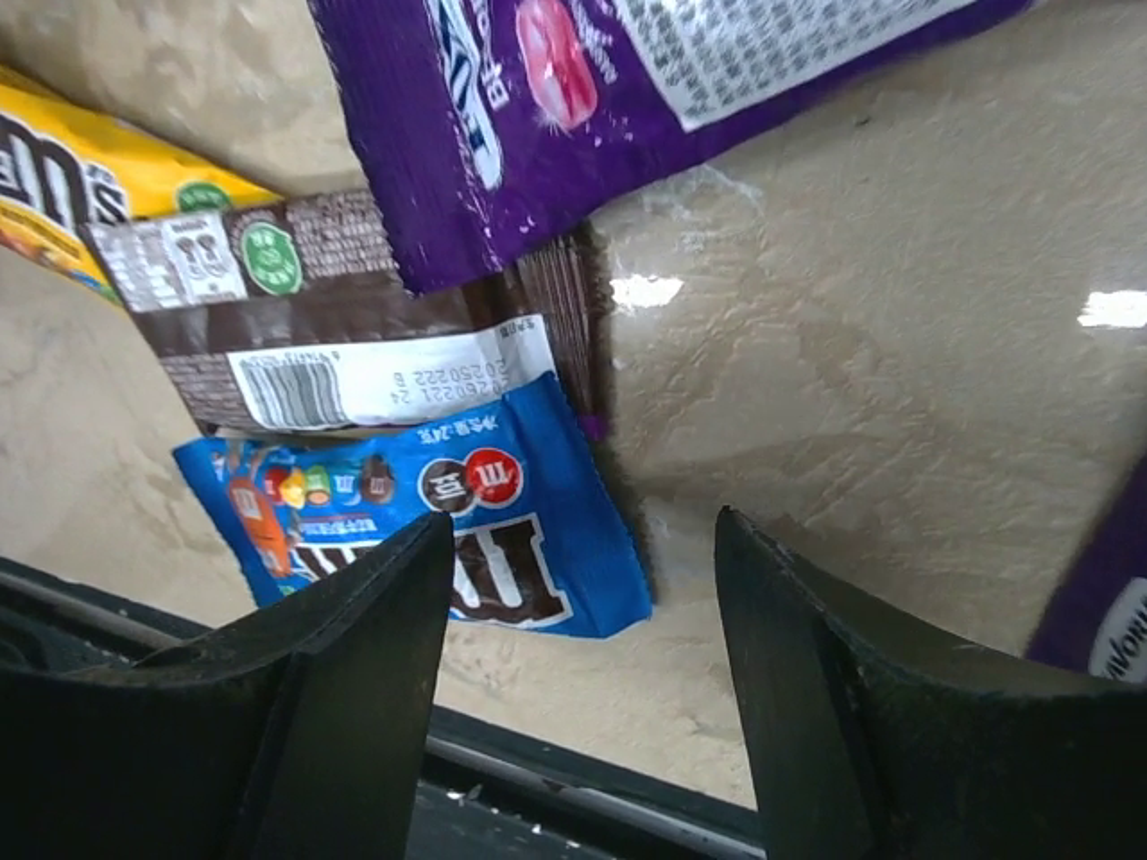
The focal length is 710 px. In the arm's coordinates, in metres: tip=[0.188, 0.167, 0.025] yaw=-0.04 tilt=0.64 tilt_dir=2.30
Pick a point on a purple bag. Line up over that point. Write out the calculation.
Purple bag: pixel (504, 117)
Going straight down, the gripper lands at: (592, 514)
Gap right in the image ≈ -0.007 m
Gap up in the image ≈ 0.079 m
Image right, in the arm's axes = (cos(yaw), sin(yaw)) = (cos(-0.04), sin(-0.04)) = (0.999, -0.040)
Image up, in the arm's axes = (-sin(yaw), cos(yaw)) = (0.040, 0.999)
Move = gap right × image right + gap up × image up = -0.007 × (0.999, -0.040) + 0.079 × (0.040, 0.999) = (-0.004, 0.079) m
Target = tip + move = (0.188, 0.167) + (-0.004, 0.079) = (0.184, 0.246) m
Length of the move = √((-0.004)² + 0.079²) = 0.079 m
Lined up already (within 0.02 m)? 0.079 ≥ 0.02, so no
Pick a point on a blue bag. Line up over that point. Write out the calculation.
Blue bag: pixel (547, 563)
Going straight down, the gripper lands at: (592, 514)
Gap right in the image ≈ -0.008 m
Gap up in the image ≈ -0.012 m
Image right, in the arm's axes = (cos(yaw), sin(yaw)) = (cos(-0.04), sin(-0.04)) = (0.999, -0.040)
Image up, in the arm's axes = (-sin(yaw), cos(yaw)) = (0.040, 0.999)
Move = gap right × image right + gap up × image up = -0.008 × (0.999, -0.040) + (-0.012) × (0.040, 0.999) = (-0.008, -0.012) m
Target = tip + move = (0.188, 0.167) + (-0.008, -0.012) = (0.180, 0.155) m
Length of the move = √((-0.008)² + (-0.012)²) = 0.014 m
Lined up already (within 0.02 m)? 0.014 < 0.02, so yes
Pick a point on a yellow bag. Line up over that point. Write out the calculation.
Yellow bag: pixel (77, 165)
Going straight down, the gripper lands at: (592, 514)
Gap right in the image ≈ -0.132 m
Gap up in the image ≈ 0.068 m
Image right, in the arm's axes = (cos(yaw), sin(yaw)) = (cos(-0.04), sin(-0.04)) = (0.999, -0.040)
Image up, in the arm's axes = (-sin(yaw), cos(yaw)) = (0.040, 0.999)
Move = gap right × image right + gap up × image up = -0.132 × (0.999, -0.040) + 0.068 × (0.040, 0.999) = (-0.129, 0.073) m
Target = tip + move = (0.188, 0.167) + (-0.129, 0.073) = (0.059, 0.240) m
Length of the move = √((-0.129)² + 0.073²) = 0.148 m
Lined up already (within 0.02 m)? 0.148 ≥ 0.02, so no
